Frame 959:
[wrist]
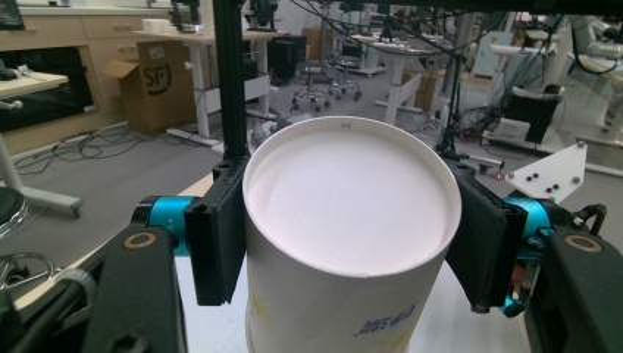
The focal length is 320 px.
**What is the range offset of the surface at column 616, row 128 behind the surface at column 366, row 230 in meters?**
2.75 m.

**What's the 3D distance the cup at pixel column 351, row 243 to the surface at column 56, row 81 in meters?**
1.61 m.

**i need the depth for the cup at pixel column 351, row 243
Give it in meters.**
0.08 m.

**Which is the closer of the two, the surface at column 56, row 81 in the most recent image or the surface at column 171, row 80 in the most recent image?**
The surface at column 56, row 81 in the most recent image.

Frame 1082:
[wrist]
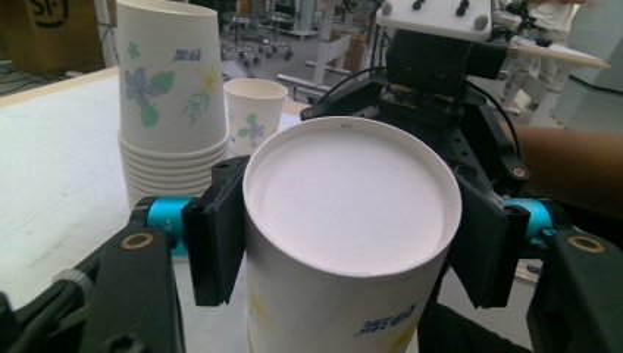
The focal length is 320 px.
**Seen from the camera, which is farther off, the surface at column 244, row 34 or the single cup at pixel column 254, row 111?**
The surface at column 244, row 34.

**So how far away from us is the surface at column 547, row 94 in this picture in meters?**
2.56 m.

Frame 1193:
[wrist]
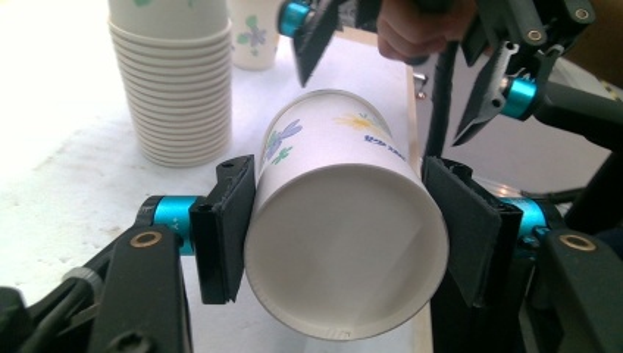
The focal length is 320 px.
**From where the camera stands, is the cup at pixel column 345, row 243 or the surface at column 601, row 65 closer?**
The cup at pixel column 345, row 243.

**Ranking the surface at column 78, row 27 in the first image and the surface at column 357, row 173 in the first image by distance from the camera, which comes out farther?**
The surface at column 78, row 27 in the first image.

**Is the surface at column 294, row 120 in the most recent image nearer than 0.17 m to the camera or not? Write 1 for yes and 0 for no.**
1

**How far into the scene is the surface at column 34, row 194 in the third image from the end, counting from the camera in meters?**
1.51 m.

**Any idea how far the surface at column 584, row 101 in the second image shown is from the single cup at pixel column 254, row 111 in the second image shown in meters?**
4.30 m.

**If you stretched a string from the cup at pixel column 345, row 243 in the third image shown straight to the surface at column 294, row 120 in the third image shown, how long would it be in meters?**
0.05 m.

